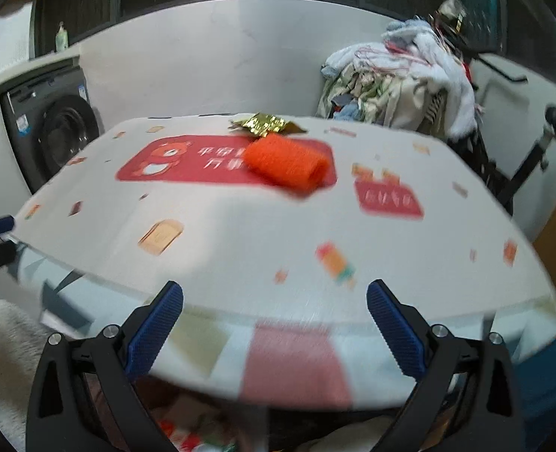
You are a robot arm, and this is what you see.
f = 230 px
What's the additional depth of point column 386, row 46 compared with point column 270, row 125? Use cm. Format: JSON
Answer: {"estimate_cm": 35.3}
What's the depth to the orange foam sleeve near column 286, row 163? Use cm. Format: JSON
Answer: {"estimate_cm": 28.2}
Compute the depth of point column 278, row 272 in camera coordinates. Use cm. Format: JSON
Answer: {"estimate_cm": 20.5}
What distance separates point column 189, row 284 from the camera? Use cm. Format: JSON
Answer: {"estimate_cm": 19.3}
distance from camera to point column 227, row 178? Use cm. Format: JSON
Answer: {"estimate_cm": 31.9}
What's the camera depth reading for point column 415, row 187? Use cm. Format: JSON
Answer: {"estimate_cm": 31.3}
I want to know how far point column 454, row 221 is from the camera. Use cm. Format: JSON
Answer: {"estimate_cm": 25.4}
